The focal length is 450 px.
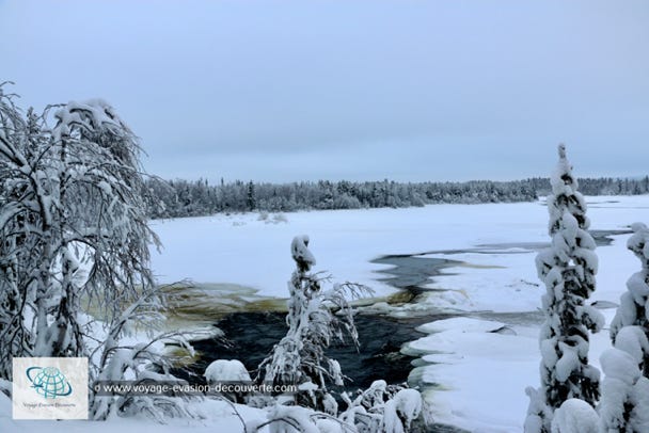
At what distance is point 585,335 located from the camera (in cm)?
515

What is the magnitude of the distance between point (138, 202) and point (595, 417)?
4.69 m

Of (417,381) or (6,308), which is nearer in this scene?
(6,308)

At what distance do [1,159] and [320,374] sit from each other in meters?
4.69

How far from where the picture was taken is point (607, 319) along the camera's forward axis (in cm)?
1360

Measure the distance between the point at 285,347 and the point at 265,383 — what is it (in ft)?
2.37

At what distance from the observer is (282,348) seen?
6332mm

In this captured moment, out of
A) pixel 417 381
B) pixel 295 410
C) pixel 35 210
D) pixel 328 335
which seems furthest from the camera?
pixel 417 381

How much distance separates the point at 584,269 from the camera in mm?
5070

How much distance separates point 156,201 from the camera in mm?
5230

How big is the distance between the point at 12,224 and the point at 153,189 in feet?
5.09

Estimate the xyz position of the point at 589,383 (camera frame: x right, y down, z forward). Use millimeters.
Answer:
(2963, 1866, 5070)

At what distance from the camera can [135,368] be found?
4863 mm

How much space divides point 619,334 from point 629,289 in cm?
102

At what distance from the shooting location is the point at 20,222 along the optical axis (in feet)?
16.6

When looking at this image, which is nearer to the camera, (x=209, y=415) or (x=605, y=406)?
(x=605, y=406)

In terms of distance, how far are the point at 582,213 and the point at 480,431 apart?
191 inches

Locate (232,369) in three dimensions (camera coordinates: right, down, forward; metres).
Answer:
(-1.26, 2.09, 6.20)

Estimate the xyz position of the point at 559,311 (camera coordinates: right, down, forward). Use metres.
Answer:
(2.68, 1.09, 5.16)

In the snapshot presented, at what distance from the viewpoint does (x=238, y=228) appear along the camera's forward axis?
4912 centimetres

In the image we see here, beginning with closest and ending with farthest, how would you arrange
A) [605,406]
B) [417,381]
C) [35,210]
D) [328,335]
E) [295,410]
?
[605,406] → [295,410] → [35,210] → [328,335] → [417,381]

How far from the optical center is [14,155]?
4.36m

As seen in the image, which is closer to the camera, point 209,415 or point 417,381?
point 209,415
